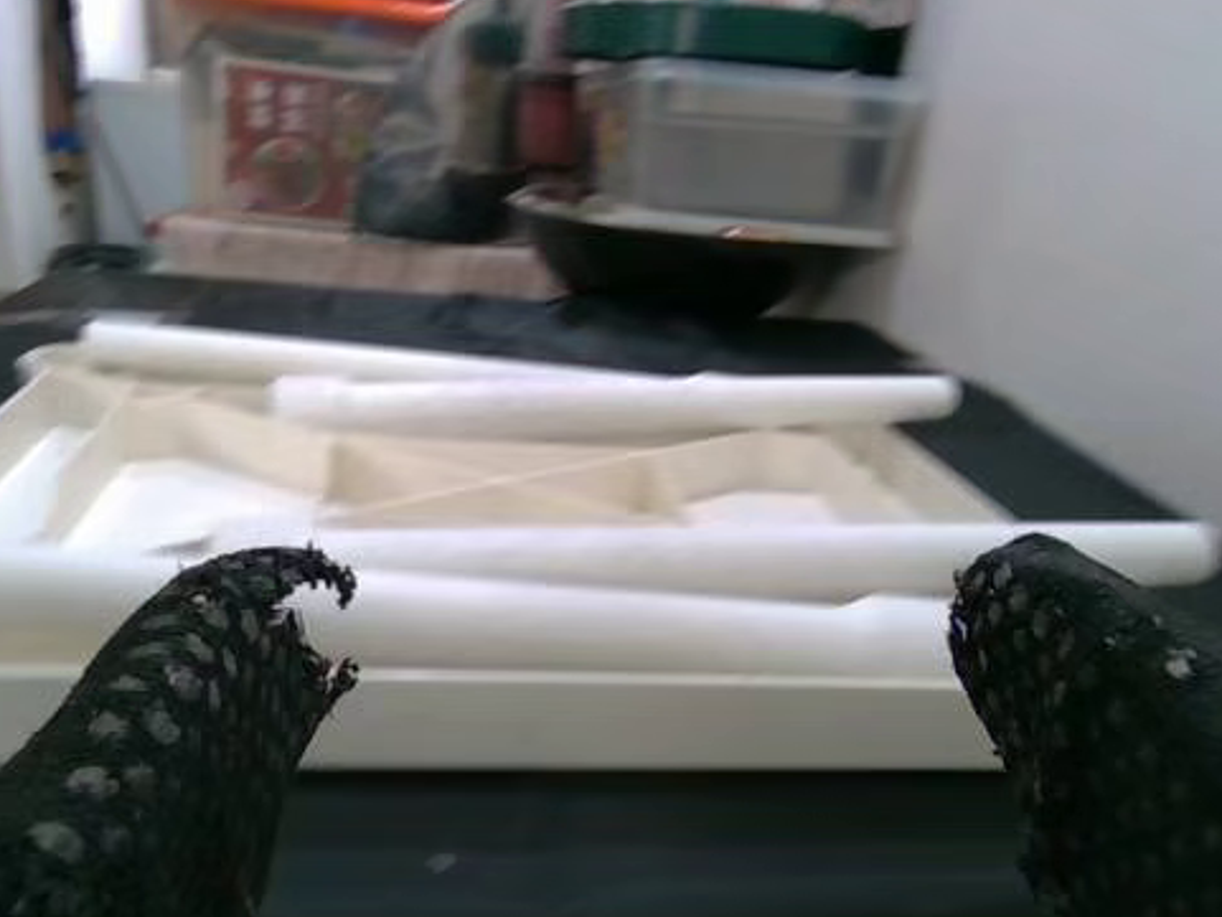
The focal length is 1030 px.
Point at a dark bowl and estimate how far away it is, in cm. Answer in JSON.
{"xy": [588, 247], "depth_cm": 102.2}
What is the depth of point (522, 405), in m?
0.549
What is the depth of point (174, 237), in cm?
129.4
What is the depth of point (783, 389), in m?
0.580
